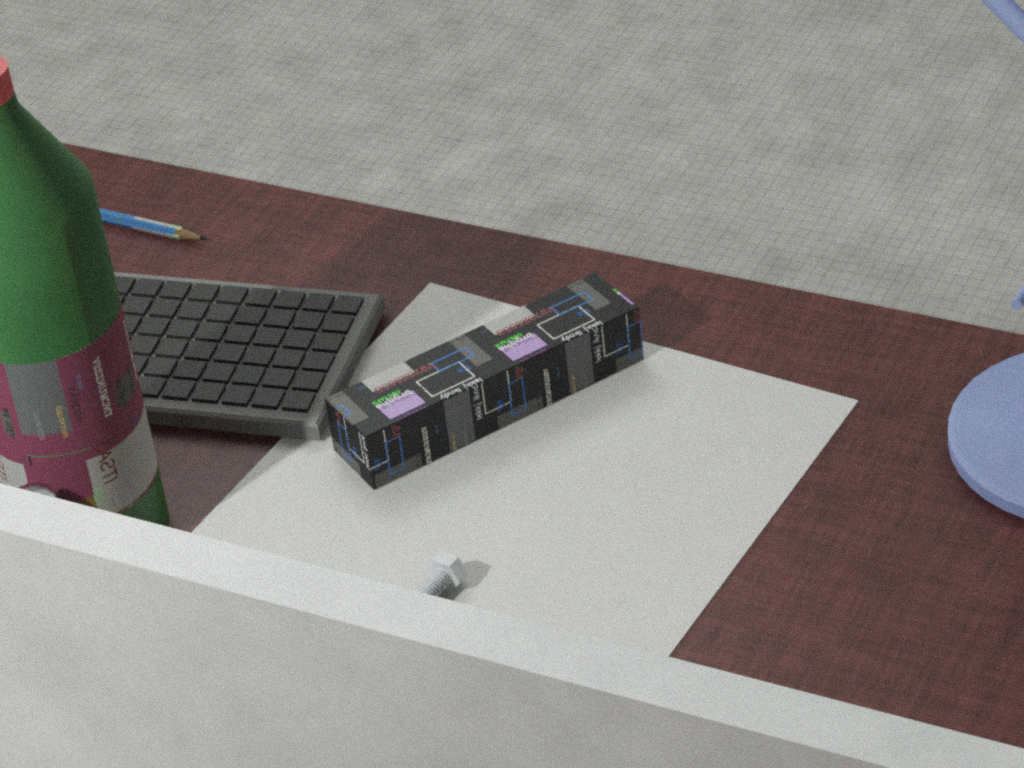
Judging by eye, the box near x=484, y=380 is 165 centimetres from the camera.
Judging by eye, pixel x=546, y=390 is 168 centimetres from the camera.
Judging by eye, pixel x=378, y=592 is 89 centimetres from the camera.
Judging by eye, pixel x=636, y=242 is 344 centimetres from the camera.
Judging by eye, pixel x=215, y=166 is 366 centimetres from the camera.
Judging by eye, pixel x=72, y=365 is 152 centimetres from the camera.
